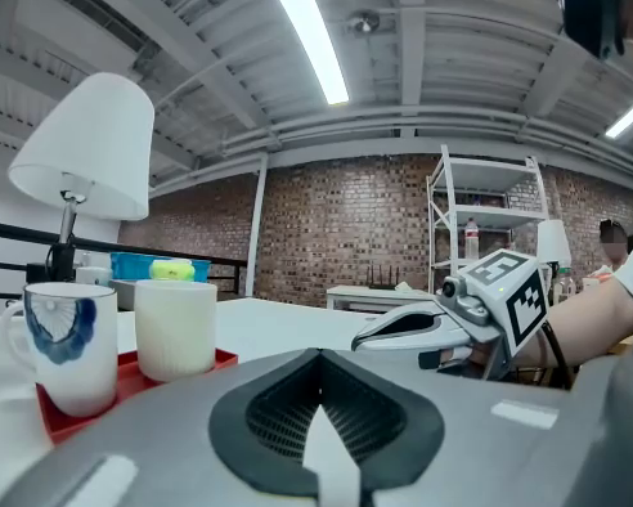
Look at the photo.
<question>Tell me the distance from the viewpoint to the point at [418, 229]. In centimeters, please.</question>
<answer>199.9 cm</answer>
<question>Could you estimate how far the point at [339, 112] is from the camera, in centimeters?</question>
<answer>190.5 cm</answer>
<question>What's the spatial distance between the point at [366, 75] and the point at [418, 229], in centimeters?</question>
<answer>181.9 cm</answer>
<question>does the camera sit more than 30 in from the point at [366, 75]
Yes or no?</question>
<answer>yes</answer>
